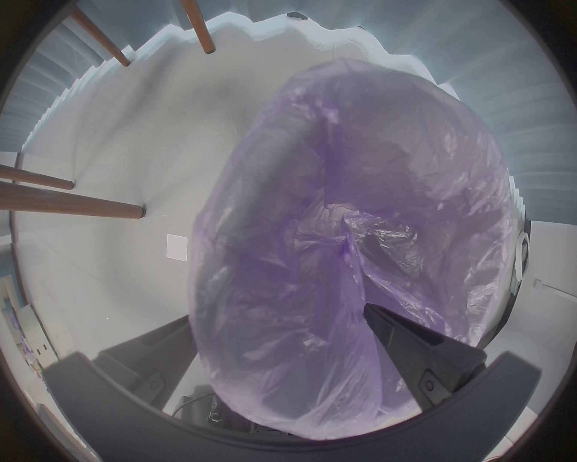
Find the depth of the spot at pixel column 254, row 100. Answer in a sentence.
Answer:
The depth is 25.2 centimeters.
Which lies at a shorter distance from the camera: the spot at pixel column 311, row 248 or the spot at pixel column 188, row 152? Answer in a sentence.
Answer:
The spot at pixel column 311, row 248 is closer to the camera.
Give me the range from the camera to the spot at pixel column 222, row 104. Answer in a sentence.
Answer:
I'd say 24.7 centimeters.
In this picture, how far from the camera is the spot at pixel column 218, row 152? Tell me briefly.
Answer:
Maybe 25.8 centimeters.
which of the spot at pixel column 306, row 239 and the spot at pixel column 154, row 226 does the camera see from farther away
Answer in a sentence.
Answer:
The spot at pixel column 154, row 226 is more distant.
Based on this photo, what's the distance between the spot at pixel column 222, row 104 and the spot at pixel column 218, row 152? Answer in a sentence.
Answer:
I'd say 11.2 centimeters.
